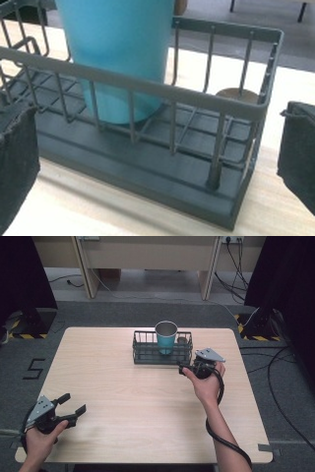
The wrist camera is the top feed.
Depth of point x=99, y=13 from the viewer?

about 0.163 metres

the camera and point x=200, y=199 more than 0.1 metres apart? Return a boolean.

true

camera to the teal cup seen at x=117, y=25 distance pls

about 0.169 metres

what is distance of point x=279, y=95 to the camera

about 0.334 metres

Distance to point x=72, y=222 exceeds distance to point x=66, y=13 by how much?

about 0.048 metres

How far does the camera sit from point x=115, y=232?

about 0.216 metres

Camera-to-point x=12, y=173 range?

about 0.078 metres

